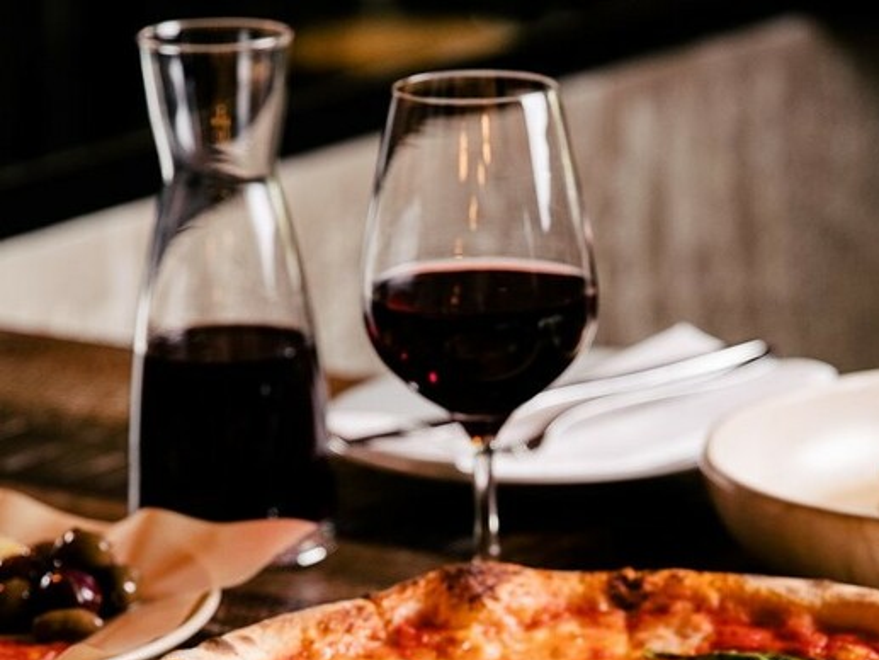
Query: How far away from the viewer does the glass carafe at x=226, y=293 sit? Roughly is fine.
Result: The glass carafe at x=226, y=293 appears at a camera distance of 125 cm.
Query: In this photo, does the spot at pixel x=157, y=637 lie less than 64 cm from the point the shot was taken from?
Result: no
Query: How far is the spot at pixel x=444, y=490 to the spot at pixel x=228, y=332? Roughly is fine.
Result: Taking depth into account, the spot at pixel x=444, y=490 and the spot at pixel x=228, y=332 are 15 cm apart.
